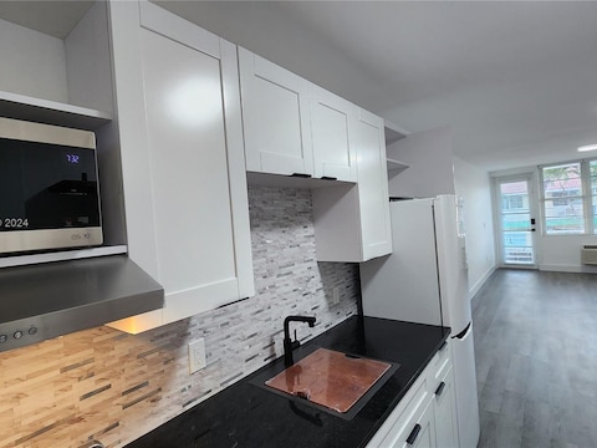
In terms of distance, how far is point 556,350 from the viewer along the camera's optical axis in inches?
151

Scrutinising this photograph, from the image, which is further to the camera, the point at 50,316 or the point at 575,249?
the point at 575,249

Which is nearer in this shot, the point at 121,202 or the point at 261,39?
the point at 121,202

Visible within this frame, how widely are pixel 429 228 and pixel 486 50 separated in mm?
1011

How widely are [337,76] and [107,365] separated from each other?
6.04 feet

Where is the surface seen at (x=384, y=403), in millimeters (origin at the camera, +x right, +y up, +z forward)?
(329, -702, 1318)

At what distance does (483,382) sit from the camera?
3.24m

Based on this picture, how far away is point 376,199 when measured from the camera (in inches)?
81.4

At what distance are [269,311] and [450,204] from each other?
131 centimetres

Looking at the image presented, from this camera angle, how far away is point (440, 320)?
2125 millimetres

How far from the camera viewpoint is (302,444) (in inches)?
43.5

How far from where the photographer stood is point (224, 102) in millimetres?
1109

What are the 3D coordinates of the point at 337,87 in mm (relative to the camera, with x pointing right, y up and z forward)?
(237, 868, 2120)

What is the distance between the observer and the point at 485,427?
2627 millimetres

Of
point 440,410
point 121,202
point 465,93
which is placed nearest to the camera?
point 121,202

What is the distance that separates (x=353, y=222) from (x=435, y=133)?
1.26 metres

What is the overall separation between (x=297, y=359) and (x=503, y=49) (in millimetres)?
1997

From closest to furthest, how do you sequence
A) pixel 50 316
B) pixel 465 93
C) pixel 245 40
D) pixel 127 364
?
pixel 50 316 → pixel 127 364 → pixel 245 40 → pixel 465 93

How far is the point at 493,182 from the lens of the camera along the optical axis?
845 cm

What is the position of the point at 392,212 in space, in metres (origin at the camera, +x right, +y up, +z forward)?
(0.61, 0.08, 2.23)

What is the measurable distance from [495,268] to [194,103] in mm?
8959

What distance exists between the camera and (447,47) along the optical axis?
5.83 ft

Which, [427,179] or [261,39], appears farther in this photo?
[427,179]
